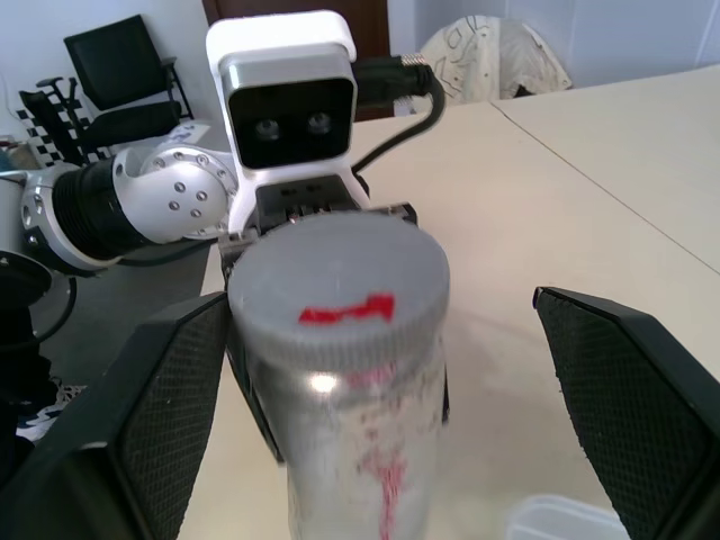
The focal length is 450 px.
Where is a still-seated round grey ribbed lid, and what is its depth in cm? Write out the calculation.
Pixel: (339, 293)
Endpoints: (228, 292), (448, 292)
Size in the image = 448 - 228 = 220 px
Real size: about 4.4 cm
Depth = focal length * real size / size in the image = 450 * 4.4 / 220 = 9.0 cm
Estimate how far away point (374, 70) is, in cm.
16.2
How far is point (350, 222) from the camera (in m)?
0.110
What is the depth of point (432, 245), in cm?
9.8
